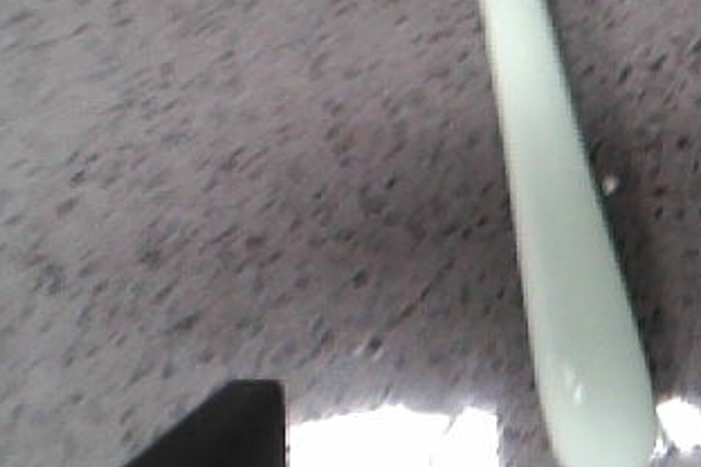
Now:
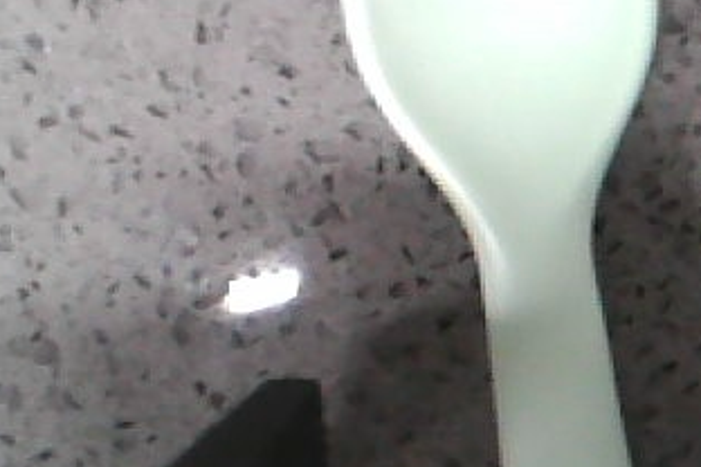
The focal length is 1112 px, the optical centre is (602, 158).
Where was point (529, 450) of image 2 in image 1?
[517, 98]
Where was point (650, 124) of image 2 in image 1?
out of view
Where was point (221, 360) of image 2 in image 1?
[341, 83]
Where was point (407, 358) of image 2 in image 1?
[446, 74]
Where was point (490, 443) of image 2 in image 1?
[496, 119]
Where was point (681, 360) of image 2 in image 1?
[599, 62]
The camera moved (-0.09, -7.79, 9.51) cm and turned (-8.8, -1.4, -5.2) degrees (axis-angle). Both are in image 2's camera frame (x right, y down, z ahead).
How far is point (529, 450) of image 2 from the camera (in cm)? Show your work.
Same point in image 1: (517, 98)
Lens distortion: small
Without the rotation = (517, 98) rotated by (8.8, 1.4, 5.2) degrees = (557, -82)
Parallax in y = -82 − 450 = -532 px
Pixels from centre = -82 − 158 = -240 px
Depth = (focal length × move down − pixels from centre × move ahead) ÷ parallax = (1112 × (-7.79) − (-240) × 9.51) ÷ (-532) = (-8662.48 − (-2282.4)) ÷ (-532) = -6380.08 ÷ (-532) = 12.0 cm
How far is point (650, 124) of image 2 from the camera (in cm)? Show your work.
Same point in image 1: out of view, so can't triangulate
Depth ≈ 12.6 cm
